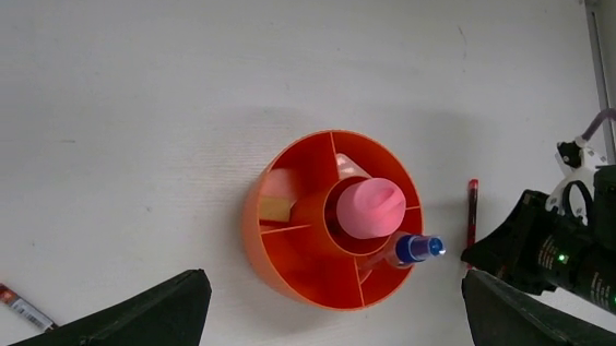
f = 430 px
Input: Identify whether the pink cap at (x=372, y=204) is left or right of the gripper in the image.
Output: right
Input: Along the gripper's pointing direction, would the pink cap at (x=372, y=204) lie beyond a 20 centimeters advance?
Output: no
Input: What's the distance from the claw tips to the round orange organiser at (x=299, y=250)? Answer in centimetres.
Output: 23.9 centimeters
